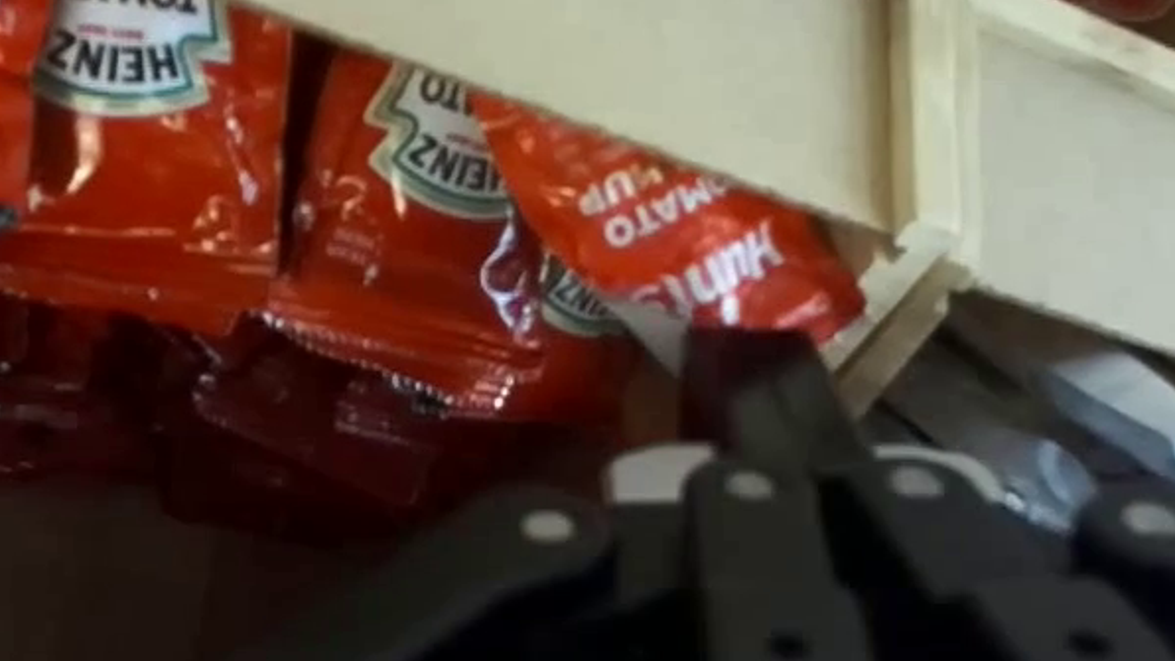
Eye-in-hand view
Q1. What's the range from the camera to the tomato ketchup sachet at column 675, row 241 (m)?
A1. 0.169 meters

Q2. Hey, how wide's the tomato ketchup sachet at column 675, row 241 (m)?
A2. 0.017 meters

